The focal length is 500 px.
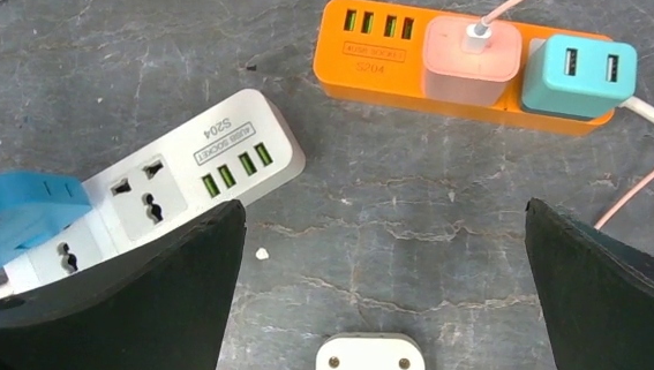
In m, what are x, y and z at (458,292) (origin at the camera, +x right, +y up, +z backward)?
(0.072, -0.059, -0.269)

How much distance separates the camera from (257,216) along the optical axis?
29.1 cm

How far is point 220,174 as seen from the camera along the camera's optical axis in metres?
0.27

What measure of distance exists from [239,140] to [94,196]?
0.265 ft

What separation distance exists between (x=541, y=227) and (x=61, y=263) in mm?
241

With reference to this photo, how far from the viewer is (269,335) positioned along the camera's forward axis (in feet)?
0.93

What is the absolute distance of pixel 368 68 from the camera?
0.844 ft

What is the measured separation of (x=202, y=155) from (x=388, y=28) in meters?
0.12

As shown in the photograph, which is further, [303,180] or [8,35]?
[8,35]

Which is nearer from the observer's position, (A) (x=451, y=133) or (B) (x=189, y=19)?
(A) (x=451, y=133)

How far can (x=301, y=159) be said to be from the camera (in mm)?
278

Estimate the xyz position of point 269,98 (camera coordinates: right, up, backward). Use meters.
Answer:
(-0.033, 0.051, -0.297)

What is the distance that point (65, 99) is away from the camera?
0.32 metres

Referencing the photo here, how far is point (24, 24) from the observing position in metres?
0.33

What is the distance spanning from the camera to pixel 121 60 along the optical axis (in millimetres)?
313

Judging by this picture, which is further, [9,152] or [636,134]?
[9,152]

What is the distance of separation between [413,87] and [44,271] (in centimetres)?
21.0

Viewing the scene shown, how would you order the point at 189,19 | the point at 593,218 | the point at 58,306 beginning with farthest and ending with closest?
the point at 189,19 > the point at 593,218 > the point at 58,306

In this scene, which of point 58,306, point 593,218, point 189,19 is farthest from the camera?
point 189,19

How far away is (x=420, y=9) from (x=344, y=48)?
46 mm

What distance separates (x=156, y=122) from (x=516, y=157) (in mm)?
210

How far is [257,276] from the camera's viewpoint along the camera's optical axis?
0.943ft

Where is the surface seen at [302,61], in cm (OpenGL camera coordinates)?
(-1.4, 7.3, -29.6)
